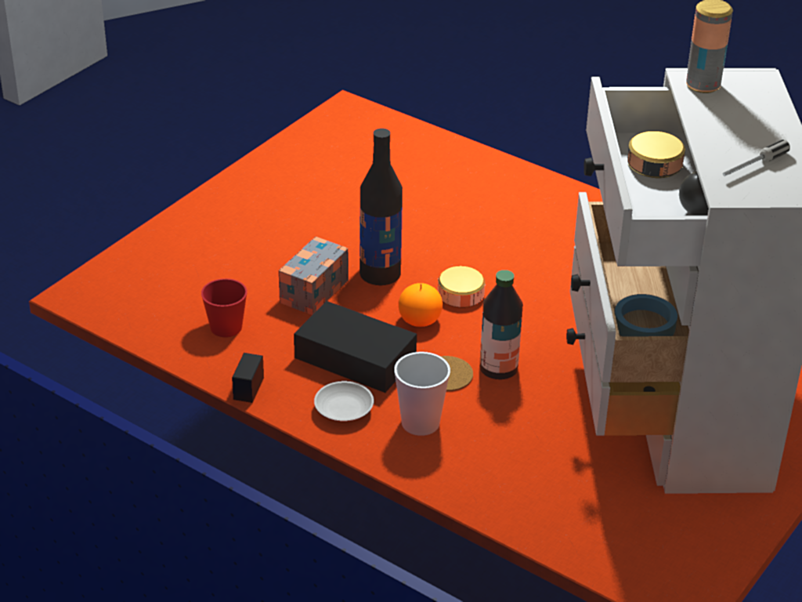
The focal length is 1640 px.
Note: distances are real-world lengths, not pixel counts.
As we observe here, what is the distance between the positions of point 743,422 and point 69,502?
107.9 centimetres

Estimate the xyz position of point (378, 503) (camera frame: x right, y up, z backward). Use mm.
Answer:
(-52, -472, -3828)

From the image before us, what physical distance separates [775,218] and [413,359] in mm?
671

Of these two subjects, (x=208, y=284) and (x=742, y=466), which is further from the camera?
(x=208, y=284)

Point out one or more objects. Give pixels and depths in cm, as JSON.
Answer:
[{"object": "can", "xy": [655, 154], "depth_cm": 246.7}]

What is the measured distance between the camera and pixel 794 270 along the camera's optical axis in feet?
7.564

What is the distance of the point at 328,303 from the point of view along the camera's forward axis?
2.845 meters

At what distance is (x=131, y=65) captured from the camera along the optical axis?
5.425 m

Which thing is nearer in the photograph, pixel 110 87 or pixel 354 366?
pixel 354 366

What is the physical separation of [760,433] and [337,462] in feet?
2.166

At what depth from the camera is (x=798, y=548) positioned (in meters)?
3.737

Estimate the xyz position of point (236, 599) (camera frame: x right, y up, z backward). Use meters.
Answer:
(-0.249, -0.453, -2.495)

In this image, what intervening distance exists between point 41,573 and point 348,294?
72.4 cm

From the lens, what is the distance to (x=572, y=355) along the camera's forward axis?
283.0 centimetres

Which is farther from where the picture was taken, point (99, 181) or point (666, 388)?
point (99, 181)

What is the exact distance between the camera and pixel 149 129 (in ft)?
16.766

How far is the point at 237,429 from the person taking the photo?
402.2 centimetres

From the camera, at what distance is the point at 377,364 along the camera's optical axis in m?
2.716
